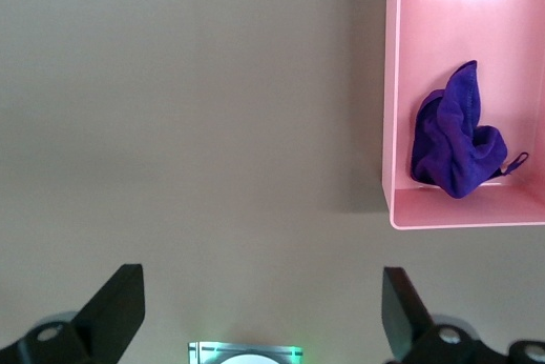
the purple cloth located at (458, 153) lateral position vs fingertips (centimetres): right: 22.1
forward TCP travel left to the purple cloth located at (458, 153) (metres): 0.347
